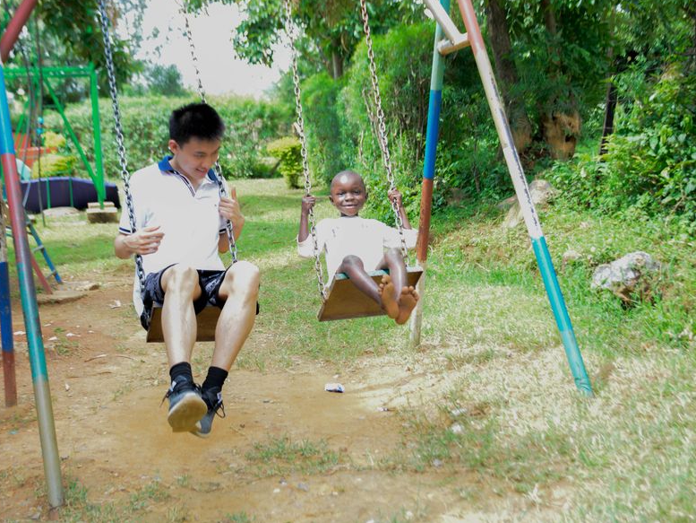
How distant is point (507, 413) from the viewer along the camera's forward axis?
3.63m

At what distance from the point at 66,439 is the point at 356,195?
2.11 m

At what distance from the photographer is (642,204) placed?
6369 millimetres

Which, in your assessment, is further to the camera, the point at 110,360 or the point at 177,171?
the point at 110,360

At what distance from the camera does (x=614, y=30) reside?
849 centimetres

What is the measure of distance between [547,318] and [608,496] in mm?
2635

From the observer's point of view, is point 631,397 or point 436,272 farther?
point 436,272

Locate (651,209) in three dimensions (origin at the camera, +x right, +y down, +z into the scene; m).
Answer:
(2.75, -0.47, 6.33)

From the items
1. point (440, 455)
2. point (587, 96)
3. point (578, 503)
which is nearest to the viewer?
point (578, 503)

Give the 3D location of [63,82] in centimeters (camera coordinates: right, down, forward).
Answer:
(-1372, -863, 3346)

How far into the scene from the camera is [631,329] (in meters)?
4.61

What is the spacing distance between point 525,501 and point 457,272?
171 inches

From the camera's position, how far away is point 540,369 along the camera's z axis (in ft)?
13.7

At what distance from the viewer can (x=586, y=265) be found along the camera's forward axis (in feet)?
19.1

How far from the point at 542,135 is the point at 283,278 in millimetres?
3741

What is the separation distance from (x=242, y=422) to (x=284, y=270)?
4.31 m

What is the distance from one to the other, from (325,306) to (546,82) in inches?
223

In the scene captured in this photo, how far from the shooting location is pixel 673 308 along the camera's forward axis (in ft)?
15.3

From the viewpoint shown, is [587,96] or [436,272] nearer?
[436,272]

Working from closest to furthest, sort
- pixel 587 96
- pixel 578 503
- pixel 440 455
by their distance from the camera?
1. pixel 578 503
2. pixel 440 455
3. pixel 587 96

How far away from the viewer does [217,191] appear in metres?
3.56

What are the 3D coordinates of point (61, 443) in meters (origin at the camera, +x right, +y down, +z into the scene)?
(-1.51, 0.96, 3.66)

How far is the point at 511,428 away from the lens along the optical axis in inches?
135
